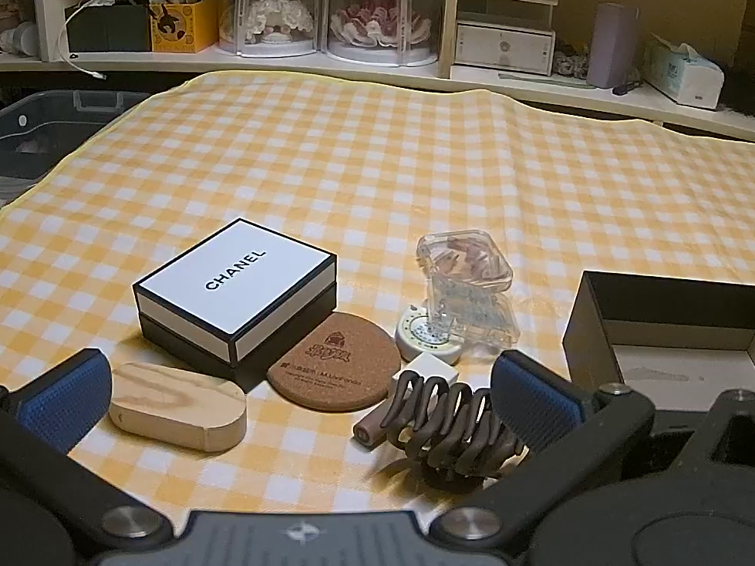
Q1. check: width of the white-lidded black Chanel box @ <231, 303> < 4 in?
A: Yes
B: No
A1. B

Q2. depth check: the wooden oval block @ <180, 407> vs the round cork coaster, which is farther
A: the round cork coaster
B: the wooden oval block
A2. A

